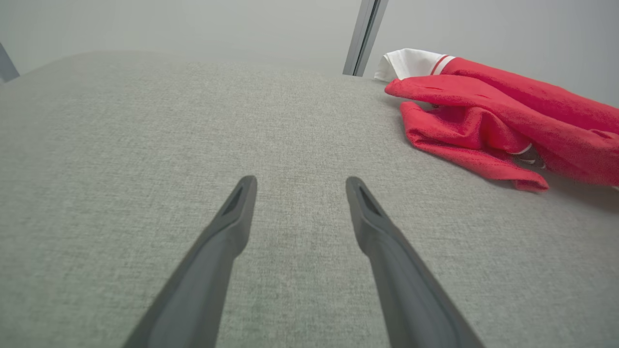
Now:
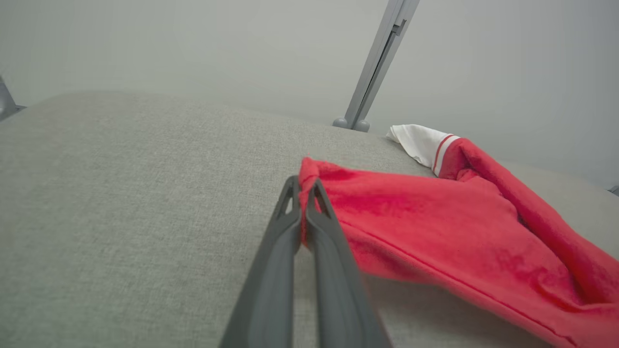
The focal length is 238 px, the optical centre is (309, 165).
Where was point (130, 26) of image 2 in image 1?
[128, 0]
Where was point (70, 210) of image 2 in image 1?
[89, 118]
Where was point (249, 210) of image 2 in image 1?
[244, 117]
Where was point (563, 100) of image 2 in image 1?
[560, 43]
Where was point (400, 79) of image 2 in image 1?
[393, 33]
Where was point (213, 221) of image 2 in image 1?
[212, 123]
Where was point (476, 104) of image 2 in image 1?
[472, 54]
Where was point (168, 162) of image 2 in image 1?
[171, 88]
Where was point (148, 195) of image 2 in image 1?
[155, 108]
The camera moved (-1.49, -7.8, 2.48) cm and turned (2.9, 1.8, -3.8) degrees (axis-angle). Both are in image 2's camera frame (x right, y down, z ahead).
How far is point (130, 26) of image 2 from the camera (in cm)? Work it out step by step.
Same point in image 1: (128, 0)
Lens distortion: too large to triangulate
Estimated depth ~ 52.0 cm
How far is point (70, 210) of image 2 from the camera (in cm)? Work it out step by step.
Same point in image 1: (89, 118)
Lens distortion: too large to triangulate
Estimated depth ~ 17.1 cm
